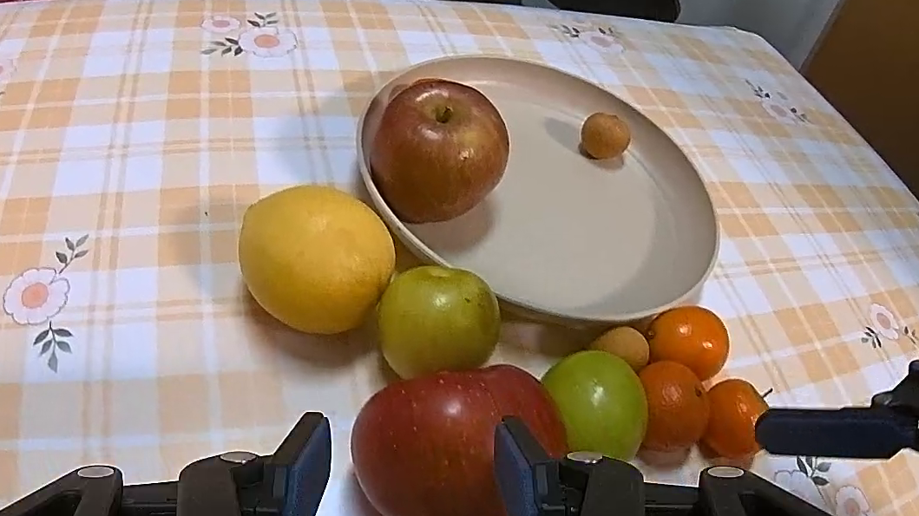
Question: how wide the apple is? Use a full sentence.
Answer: The physical width of the apple comes out to 2.5 inches.

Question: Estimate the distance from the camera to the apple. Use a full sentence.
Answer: The z-distance from the camera to the apple is 10.7 inches.

